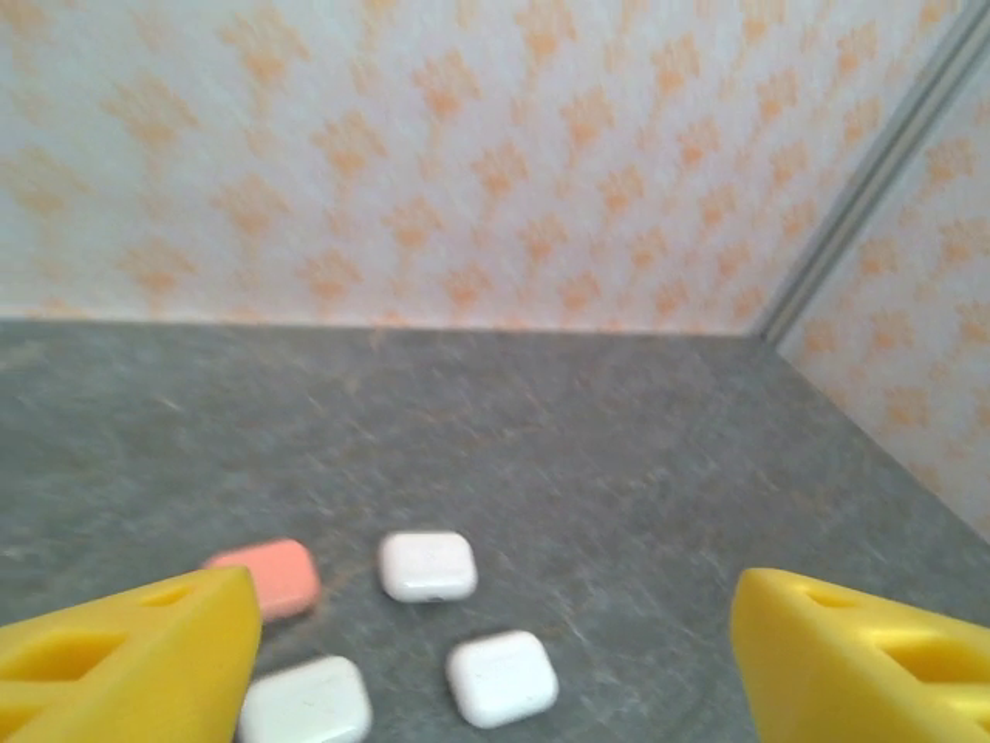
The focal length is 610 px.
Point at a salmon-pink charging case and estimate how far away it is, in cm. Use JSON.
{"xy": [266, 576], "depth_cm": 33.6}
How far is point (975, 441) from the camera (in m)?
0.663
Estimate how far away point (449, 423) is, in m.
0.512
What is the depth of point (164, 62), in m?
0.417
